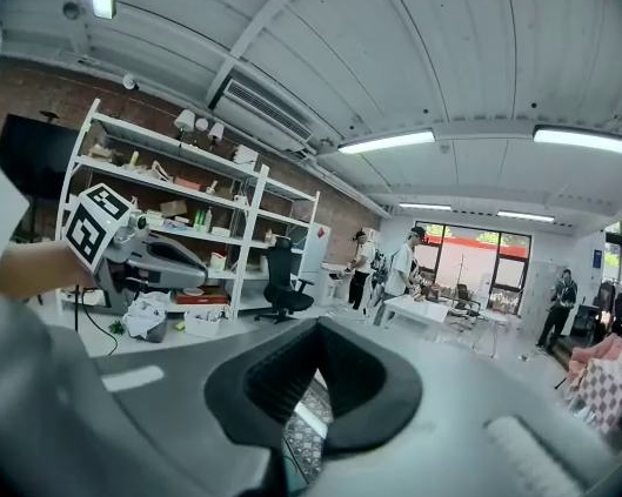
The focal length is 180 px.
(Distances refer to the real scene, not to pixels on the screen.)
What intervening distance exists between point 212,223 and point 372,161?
2768 millimetres

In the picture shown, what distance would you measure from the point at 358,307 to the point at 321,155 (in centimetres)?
299.3

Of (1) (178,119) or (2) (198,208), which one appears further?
(2) (198,208)

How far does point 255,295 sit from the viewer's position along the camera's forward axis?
2.616m

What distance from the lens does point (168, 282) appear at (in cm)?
20.2

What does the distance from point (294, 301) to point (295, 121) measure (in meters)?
2.207

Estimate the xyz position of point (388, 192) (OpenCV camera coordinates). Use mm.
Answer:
(1741, -1250, 3633)

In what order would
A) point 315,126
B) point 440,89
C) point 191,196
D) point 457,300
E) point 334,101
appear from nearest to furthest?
point 440,89
point 334,101
point 191,196
point 315,126
point 457,300

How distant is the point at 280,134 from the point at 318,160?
1323 mm

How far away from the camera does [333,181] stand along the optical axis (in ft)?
10.612

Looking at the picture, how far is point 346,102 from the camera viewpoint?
1607 mm

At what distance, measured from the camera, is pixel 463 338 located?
2.531 m

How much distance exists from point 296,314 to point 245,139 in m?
2.792

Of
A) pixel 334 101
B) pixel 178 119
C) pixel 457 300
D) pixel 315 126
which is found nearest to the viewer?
pixel 178 119

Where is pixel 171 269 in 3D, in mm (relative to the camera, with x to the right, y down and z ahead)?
(-183, 31, 202)

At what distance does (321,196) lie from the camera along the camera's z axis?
3.541m

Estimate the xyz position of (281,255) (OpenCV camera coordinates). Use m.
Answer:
(-0.383, 0.094, 2.308)

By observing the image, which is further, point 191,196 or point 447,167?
point 447,167

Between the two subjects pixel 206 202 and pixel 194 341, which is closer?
pixel 194 341

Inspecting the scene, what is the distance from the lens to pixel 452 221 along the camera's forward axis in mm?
4022

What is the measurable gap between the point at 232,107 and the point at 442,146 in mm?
2712

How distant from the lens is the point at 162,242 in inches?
8.92

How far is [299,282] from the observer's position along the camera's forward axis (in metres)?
2.826
